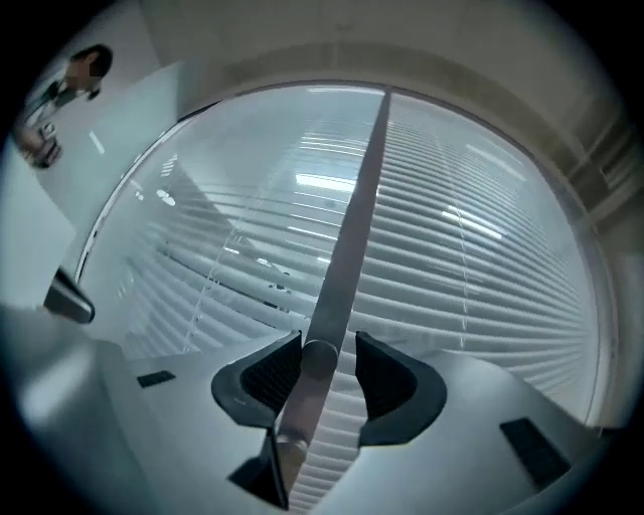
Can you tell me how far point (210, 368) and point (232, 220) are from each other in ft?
0.672

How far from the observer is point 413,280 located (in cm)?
15.2

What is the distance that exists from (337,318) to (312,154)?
0.296 m

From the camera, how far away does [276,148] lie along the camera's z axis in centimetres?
29.5

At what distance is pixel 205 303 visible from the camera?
6.40 inches

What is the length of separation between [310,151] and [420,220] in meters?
0.248

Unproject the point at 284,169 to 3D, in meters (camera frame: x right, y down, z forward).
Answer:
(-0.072, -0.160, 0.256)

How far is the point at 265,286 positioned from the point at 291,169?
21.2 cm

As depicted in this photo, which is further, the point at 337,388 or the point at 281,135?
the point at 281,135

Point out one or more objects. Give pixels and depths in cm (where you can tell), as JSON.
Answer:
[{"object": "bar", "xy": [352, 222], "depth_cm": 18.3}, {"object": "small round knob", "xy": [319, 357]}]

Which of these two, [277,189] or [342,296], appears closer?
[342,296]

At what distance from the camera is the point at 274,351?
0.231 ft

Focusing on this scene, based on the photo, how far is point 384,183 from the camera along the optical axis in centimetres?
21.5

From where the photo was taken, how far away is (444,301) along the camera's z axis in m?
0.140

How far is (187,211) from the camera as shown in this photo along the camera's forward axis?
0.779 ft

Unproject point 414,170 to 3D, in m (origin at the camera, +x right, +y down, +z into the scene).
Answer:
(0.165, -0.155, 0.231)

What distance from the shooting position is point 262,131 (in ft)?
1.148

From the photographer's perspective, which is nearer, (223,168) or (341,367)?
(341,367)
